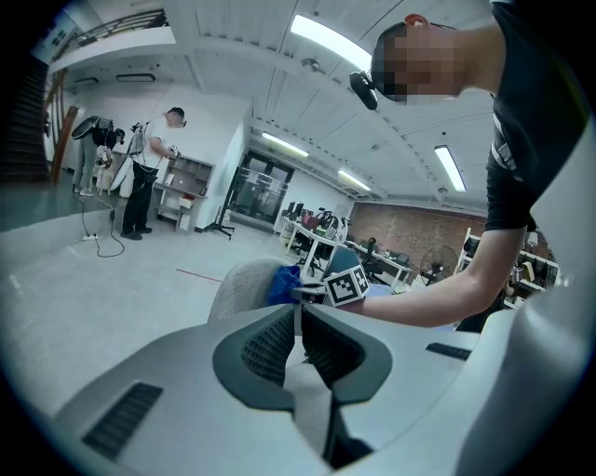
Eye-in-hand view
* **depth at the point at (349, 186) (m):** 4.67
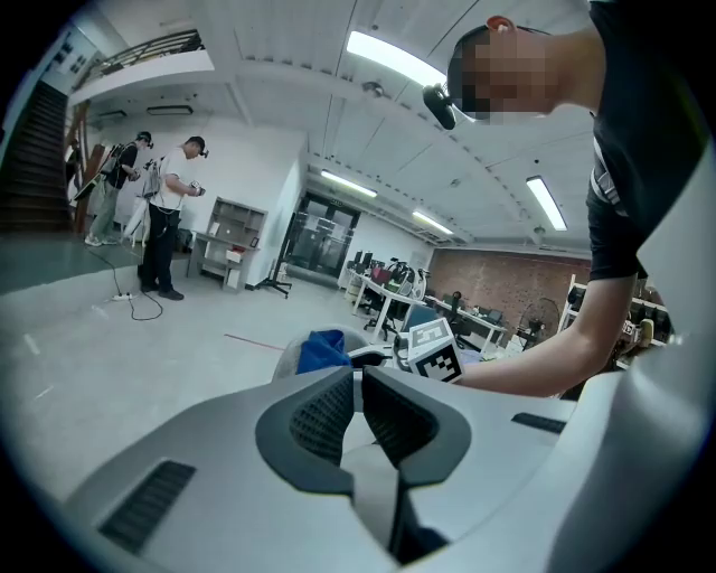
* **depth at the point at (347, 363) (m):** 0.24
